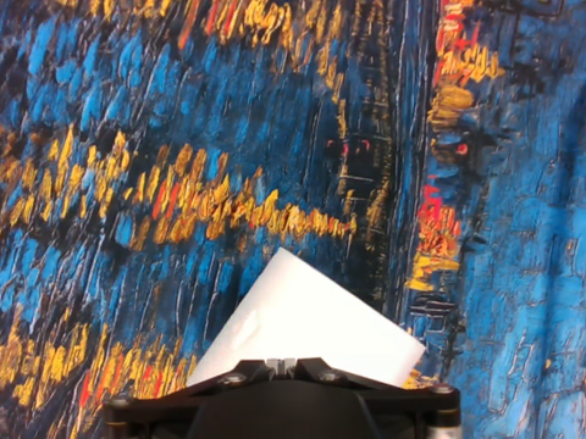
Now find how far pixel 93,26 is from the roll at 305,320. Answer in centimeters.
About 25.2cm.
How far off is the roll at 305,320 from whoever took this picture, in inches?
About 12.5in.
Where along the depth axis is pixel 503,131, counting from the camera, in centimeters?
About 43.9cm.
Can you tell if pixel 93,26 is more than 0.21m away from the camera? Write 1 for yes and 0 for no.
1
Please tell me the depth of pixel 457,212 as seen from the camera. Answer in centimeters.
About 43.6cm.
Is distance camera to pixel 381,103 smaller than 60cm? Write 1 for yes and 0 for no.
1
